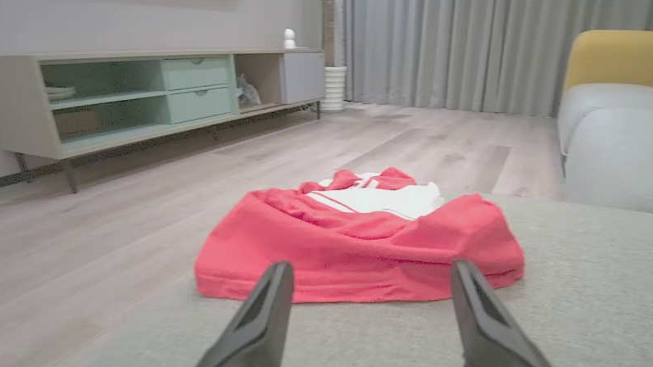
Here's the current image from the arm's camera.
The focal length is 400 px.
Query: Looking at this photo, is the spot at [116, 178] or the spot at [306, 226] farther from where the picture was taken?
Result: spot at [116, 178]
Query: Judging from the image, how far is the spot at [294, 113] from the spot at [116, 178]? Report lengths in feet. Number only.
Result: 5.9
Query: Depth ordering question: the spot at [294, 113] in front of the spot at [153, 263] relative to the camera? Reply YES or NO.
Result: NO.
